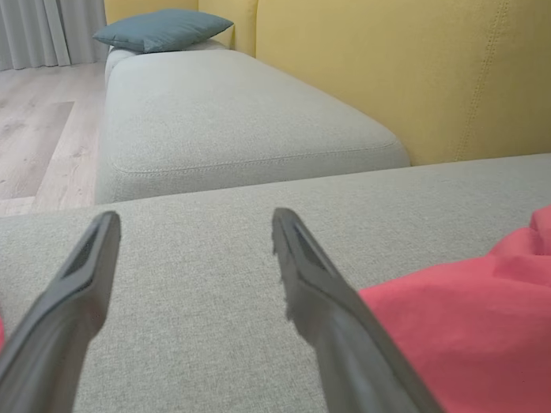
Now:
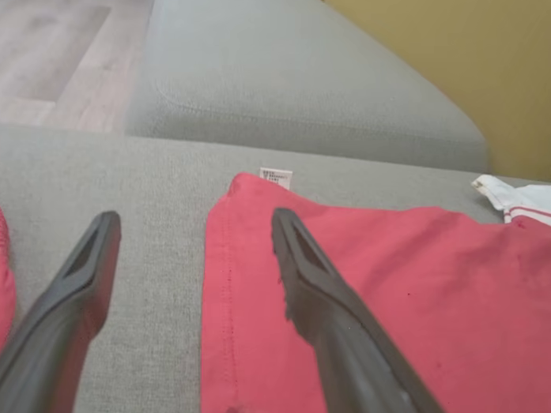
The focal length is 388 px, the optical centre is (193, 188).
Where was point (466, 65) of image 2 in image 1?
[372, 83]
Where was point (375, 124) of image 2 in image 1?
[300, 150]
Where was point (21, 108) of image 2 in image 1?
[4, 208]
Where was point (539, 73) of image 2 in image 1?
[424, 76]
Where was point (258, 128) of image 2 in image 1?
[202, 176]
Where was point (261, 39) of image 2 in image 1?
[195, 103]
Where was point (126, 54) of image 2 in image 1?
[93, 139]
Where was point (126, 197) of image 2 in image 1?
hidden
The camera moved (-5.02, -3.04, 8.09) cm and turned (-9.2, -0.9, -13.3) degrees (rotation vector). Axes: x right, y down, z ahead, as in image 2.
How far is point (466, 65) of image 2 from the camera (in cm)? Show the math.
In image 1: (372, 83)
Lens distortion: too large to triangulate
Estimated depth ~ 71.3 cm
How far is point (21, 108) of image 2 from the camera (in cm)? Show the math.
In image 1: (4, 208)
Lens distortion: small
Corrected for the turn = (4, 208) rotated by (9.2, 0.9, 13.3) degrees = (17, 102)
Disparity in y = 102 - 108 = -6 px, too small to triangulate
Estimated depth ~ 112.1 cm
